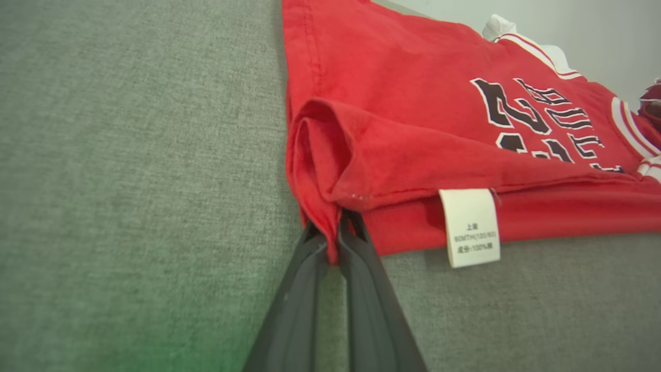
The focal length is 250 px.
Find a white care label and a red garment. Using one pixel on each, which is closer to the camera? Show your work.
White care label: at (471, 221), depth ≈ 10.4 cm
Red garment: at (400, 79), depth ≈ 15.6 cm
Compare the depths: 10.4 < 15.6
Closer to the camera: white care label
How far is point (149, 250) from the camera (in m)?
0.082
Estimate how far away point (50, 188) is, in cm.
8.1
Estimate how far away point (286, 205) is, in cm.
10.3
